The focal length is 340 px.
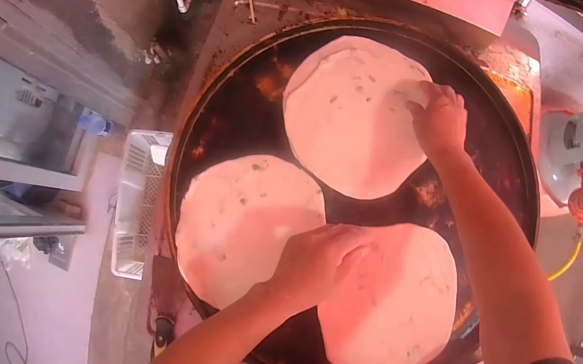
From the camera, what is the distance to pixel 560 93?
2.416 feet

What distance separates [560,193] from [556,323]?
0.677 metres

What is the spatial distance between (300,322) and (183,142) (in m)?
0.311

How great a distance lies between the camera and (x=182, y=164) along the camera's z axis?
480 millimetres

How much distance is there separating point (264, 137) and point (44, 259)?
1.251 m

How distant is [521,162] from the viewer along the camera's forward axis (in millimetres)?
486

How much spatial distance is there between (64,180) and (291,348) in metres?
1.218

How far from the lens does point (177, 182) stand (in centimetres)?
47.8

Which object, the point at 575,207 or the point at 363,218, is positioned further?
the point at 575,207

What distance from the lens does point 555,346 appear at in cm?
20.6

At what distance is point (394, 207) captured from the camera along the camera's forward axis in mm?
485

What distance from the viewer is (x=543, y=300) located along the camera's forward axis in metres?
0.232

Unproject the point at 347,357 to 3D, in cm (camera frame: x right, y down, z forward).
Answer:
(7.9, 25.6, 44.7)

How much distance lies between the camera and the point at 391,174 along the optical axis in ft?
1.610

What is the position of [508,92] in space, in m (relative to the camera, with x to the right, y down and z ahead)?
(0.408, -0.187, 0.541)

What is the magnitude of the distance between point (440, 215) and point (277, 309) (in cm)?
29.3

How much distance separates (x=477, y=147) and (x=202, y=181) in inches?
16.97

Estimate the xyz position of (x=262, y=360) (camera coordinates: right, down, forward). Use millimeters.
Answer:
(-45, 252, 438)

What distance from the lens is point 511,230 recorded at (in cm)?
29.5
